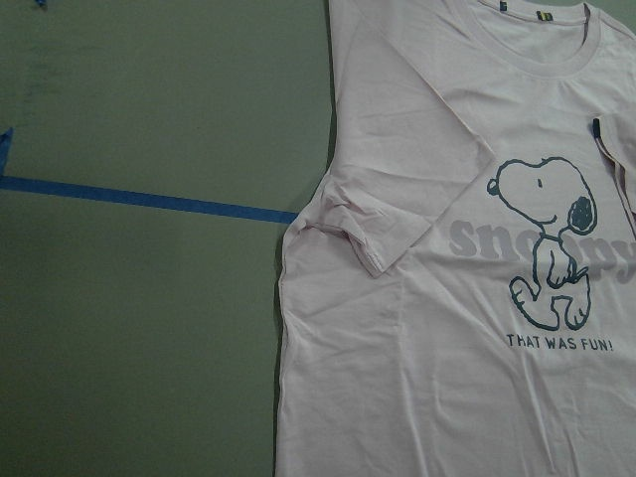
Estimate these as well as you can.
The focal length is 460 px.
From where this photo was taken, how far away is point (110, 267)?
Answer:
33.4 cm
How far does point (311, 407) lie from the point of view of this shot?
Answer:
34.5 cm
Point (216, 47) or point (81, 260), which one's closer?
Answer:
point (81, 260)
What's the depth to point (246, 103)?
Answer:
38.9 cm
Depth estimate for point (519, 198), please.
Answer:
43.6 cm
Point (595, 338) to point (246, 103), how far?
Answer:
37.5 cm
